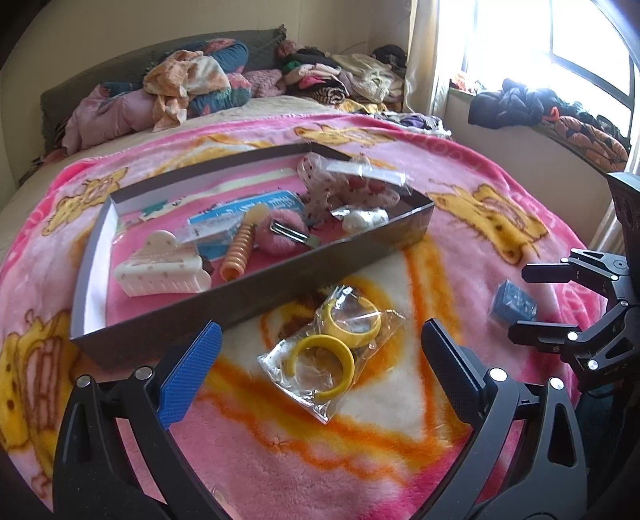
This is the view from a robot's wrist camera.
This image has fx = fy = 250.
Prompt: Give the depth of the pink blanket near [399, 459] relative to the camera. (in cm)
Response: approximately 9.2 cm

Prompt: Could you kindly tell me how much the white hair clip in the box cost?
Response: Sorry, the photo can't show its price.

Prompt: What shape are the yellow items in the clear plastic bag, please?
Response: They are ring-shaped.

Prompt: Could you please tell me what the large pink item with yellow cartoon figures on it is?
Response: It is a soft blanket spread over the bed.

Prompt: How far does the pink fluffy clip near [280, 233] lie from the point of view of this shot (cm)?
Response: approximately 18.0 cm

